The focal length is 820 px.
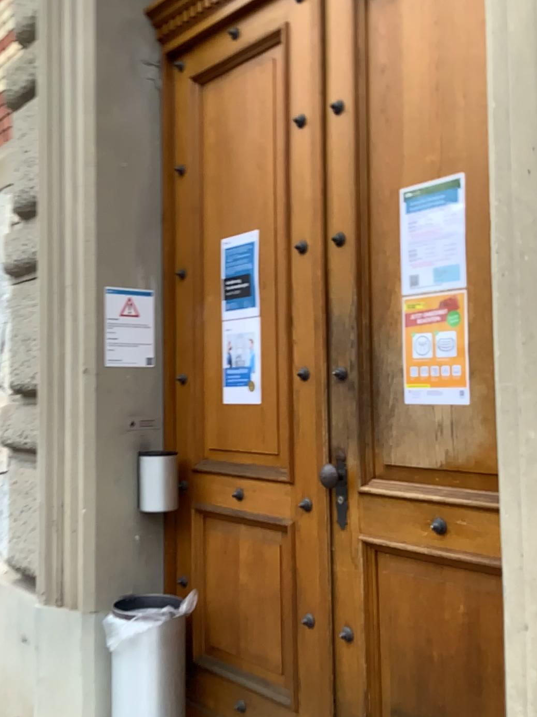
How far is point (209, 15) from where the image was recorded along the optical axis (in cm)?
295

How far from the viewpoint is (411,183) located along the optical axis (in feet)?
7.48

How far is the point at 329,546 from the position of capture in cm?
245

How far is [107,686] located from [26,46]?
9.14ft

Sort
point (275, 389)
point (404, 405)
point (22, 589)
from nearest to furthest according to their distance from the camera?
point (404, 405)
point (275, 389)
point (22, 589)

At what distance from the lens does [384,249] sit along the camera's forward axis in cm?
239

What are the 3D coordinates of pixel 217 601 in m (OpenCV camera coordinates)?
(-0.18, 0.86, 2.95)

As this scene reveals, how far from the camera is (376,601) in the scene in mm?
2386

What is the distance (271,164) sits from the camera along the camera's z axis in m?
2.73

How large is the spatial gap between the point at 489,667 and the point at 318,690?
26.6 inches

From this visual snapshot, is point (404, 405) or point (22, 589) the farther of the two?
point (22, 589)

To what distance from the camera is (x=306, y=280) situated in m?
2.62

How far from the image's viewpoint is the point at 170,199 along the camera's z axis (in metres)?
3.14

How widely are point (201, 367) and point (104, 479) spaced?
547 mm

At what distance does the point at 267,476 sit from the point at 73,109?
1546mm

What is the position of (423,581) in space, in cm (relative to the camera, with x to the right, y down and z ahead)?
(42, 60, 225)

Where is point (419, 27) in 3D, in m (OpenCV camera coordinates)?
(0.42, -0.92, 2.28)

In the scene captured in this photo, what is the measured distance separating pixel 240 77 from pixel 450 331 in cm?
131

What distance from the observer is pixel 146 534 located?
3.09m

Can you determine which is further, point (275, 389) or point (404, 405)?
point (275, 389)

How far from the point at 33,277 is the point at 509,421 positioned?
91.6 inches

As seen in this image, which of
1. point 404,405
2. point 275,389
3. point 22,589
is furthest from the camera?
point 22,589

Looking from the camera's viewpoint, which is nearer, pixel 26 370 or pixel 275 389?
pixel 275 389
